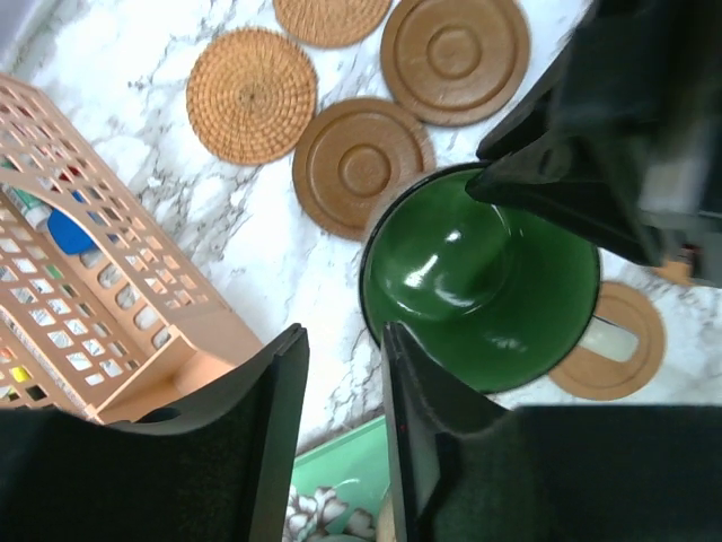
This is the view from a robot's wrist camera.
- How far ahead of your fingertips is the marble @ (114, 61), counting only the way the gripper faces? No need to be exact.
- 29 cm.
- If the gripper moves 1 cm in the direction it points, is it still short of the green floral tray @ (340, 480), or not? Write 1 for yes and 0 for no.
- 1
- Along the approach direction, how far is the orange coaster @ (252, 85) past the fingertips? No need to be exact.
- 26 cm.
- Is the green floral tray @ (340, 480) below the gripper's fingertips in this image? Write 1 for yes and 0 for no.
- 1.
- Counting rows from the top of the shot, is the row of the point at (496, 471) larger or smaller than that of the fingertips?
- Larger.
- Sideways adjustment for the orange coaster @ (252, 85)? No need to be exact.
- Left by 8 cm.
